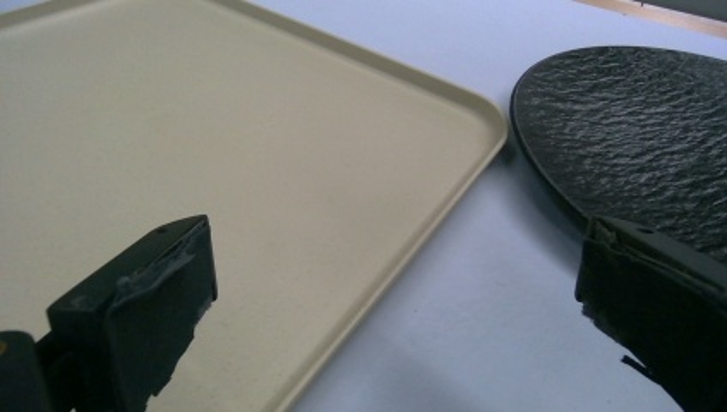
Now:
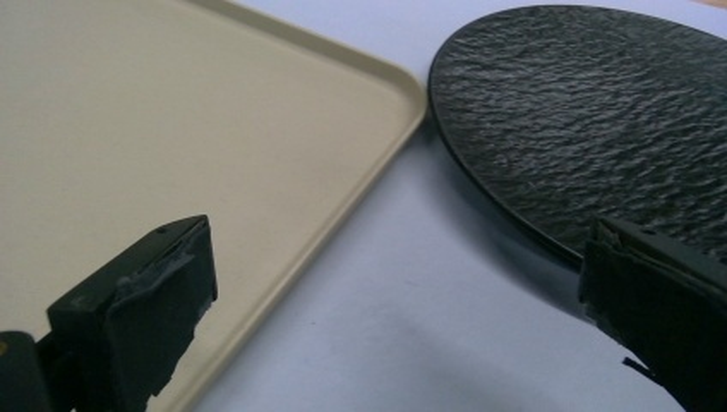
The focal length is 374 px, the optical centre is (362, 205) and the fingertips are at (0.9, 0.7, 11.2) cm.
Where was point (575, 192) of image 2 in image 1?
[652, 214]
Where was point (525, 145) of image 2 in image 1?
[600, 170]
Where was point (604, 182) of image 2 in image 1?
[679, 208]
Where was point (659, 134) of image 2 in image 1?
out of view
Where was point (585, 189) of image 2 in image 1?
[661, 212]
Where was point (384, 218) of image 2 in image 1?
[473, 227]
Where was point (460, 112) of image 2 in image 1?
[539, 137]
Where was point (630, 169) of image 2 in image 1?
[703, 197]
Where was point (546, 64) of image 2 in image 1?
[615, 99]
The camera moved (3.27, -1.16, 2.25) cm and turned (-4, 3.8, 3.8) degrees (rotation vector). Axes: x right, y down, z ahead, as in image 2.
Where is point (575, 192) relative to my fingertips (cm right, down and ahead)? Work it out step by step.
Match in image 1: (652, 214)
Lens distortion: small
Corrected for the turn = (652, 214) rotated by (4, -3.8, -3.8) degrees = (614, 170)
Shift in x = 614 - 575 = 39 px
Pixels from centre = 614 - 362 = 252 px
Depth = (focal length * move right - pixels from centre * move ahead) / shift = (374 * 3.27 - 252 * 2.25) / 39 = (1222.98 - 567) / 39 = 655.98 / 39 = 16.8 cm
Right of the camera = (x - centre x) * depth / focal length = (575 - 362) * 16.8 / 374 = 9.6 cm
Down from the camera = (y - centre y) * depth / focal length = (192 - 205) * 16.8 / 374 = -0.6 cm
Offset = (right, down, depth) - fingertips = (9.6, -0.6, 16.8) - (0.9, 0.7, 11.2) = (8.7, -1.3, 5.6) cm
If I closed now, would that point be between the fingertips? no
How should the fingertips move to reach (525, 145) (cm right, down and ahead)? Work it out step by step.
Match in image 1: (600, 170)
Lens distortion: small
Corrected for the turn = (600, 170) rotated by (4, -3.8, -3.8) degrees = (565, 131)
Shift in x = 565 - 525 = 40 px
Pixels from centre = 565 - 362 = 203 px
Depth = (focal length * move right - pixels from centre * move ahead) / shift = (374 * 3.27 - 203 * 2.25) / 40 = (1222.98 - 456.75) / 40 = 766.23 / 40 = 19.2 cm
Right of the camera = (x - centre x) * depth / focal length = (525 - 362) * 19.2 / 374 = 8.4 cm
Down from the camera = (y - centre y) * depth / focal length = (145 - 205) * 19.2 / 374 = -3.1 cm
Offset = (right, down, depth) - fingertips = (8.4, -3.1, 19.2) - (0.9, 0.7, 11.2) = (7.5, -3.8, 8.0) cm
If I closed now, would that point be between the fingertips? no
